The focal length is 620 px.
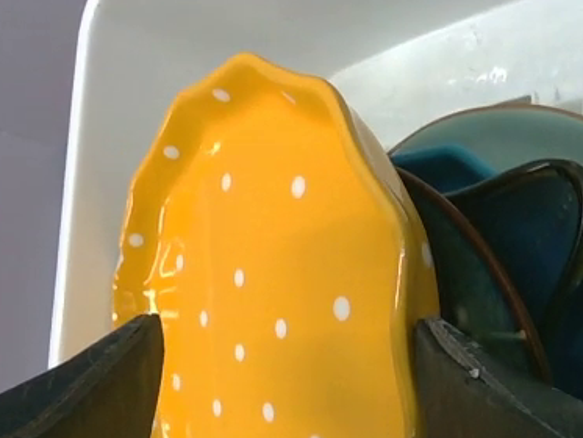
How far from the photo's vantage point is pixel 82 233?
289 millimetres

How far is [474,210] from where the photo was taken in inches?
7.03

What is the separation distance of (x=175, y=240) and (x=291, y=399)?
8.5 centimetres

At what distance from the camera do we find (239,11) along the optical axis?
0.333 m

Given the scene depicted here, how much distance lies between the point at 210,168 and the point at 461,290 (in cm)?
9.9

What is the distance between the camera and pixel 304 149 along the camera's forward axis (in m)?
0.184

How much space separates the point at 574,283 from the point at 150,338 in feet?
0.354

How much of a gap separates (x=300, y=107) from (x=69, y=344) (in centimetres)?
16.8

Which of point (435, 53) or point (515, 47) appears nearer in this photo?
point (515, 47)

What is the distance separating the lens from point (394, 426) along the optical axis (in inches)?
5.87

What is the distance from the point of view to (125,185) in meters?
0.305

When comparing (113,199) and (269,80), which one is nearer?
(269,80)

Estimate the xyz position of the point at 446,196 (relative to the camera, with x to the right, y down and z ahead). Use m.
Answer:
(0.046, -0.007, 0.185)

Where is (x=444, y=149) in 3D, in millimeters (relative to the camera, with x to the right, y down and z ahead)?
(54, -25, 220)

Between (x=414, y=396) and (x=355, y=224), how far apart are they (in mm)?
46

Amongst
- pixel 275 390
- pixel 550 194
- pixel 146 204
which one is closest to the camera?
pixel 550 194

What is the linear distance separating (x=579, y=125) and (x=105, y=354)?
18.1 cm

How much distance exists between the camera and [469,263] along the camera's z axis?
16.6cm

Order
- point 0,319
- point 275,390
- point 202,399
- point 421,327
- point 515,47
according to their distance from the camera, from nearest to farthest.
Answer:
point 421,327 < point 275,390 < point 202,399 < point 515,47 < point 0,319

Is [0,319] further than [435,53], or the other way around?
[0,319]

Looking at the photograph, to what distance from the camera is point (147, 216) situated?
0.806 ft

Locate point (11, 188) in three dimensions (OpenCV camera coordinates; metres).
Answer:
(-0.318, -0.034, 0.696)

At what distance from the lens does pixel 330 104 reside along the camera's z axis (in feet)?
0.557
